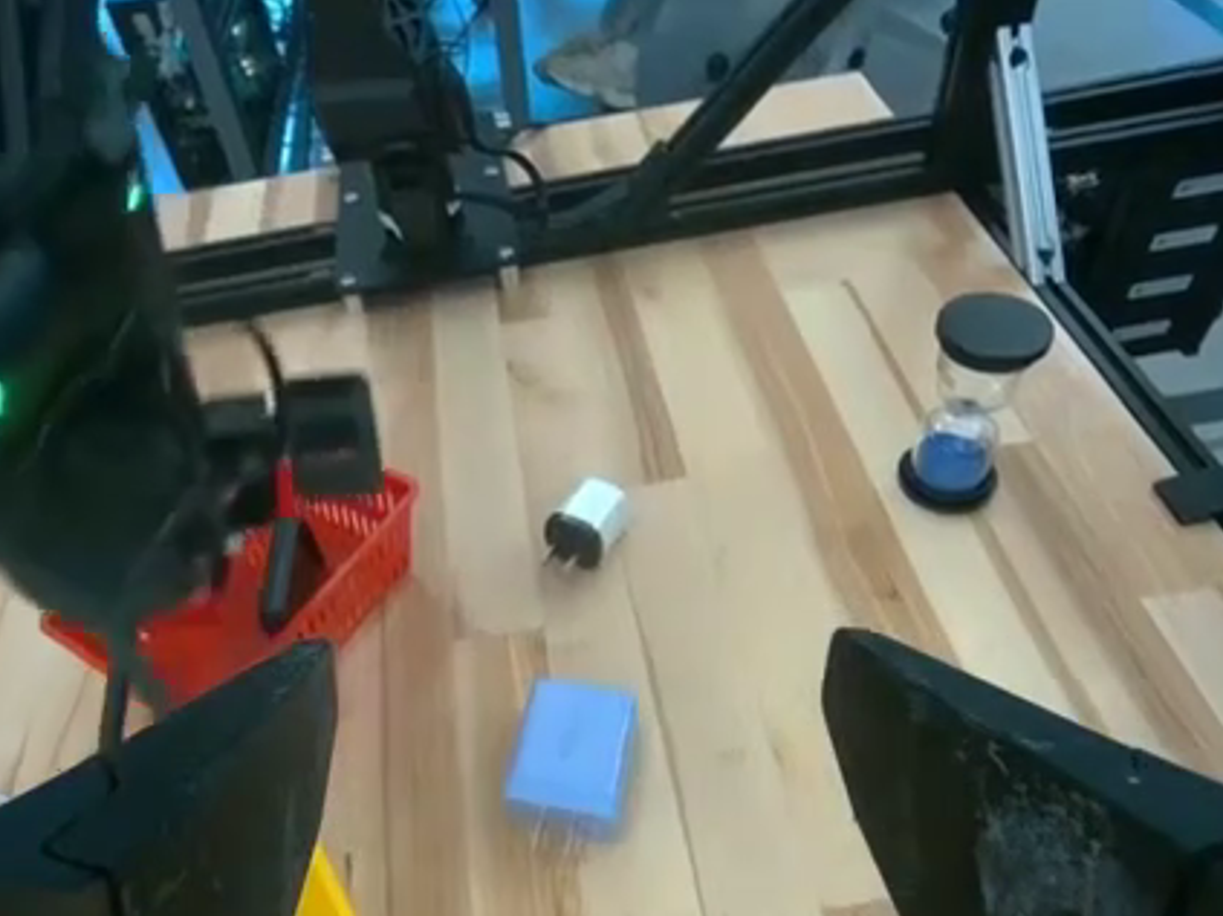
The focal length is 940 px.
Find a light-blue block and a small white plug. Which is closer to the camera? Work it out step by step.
Light-blue block: at (576, 752), depth ~ 37.6 cm
Small white plug: at (585, 527), depth ~ 45.0 cm
Comparison: 37.6 < 45.0
Answer: light-blue block
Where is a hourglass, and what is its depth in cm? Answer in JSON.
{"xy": [972, 405], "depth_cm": 42.0}
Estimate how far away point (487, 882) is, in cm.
37.3
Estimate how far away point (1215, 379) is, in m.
1.566
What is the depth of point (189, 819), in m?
0.067
